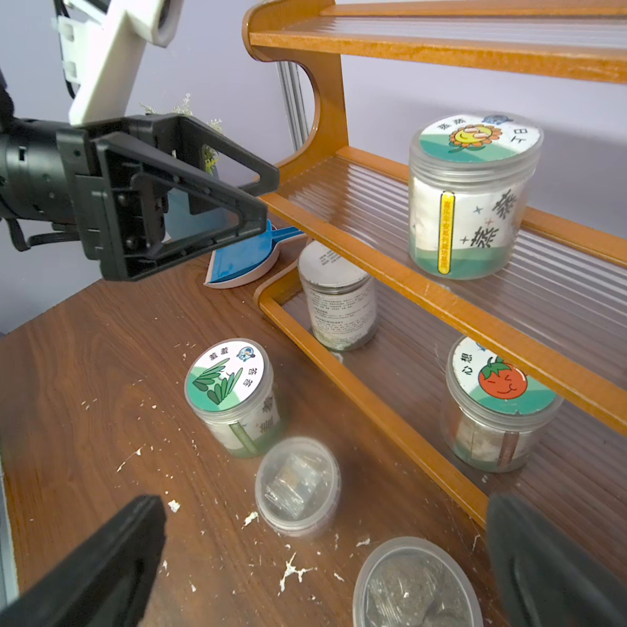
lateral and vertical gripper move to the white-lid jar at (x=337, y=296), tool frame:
Right 3.5 cm, down 6.3 cm
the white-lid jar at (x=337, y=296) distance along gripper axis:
27.7 cm
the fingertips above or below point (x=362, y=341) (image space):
Below
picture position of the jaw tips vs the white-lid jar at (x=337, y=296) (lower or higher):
Lower
